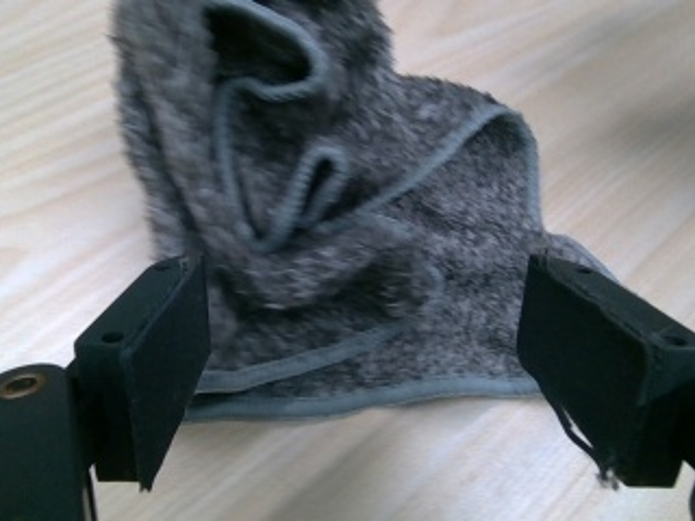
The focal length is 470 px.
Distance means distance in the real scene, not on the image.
- Distance of the point at (663, 270) relative to the point at (533, 298)?
- around 4.5in
- What is the depth value of the point at (424, 296)?
- around 6.0in
- How far away from the viewer does the point at (656, 318) sit?
- around 3.0in
- Let me know the depth of the point at (470, 348).
- around 6.0in
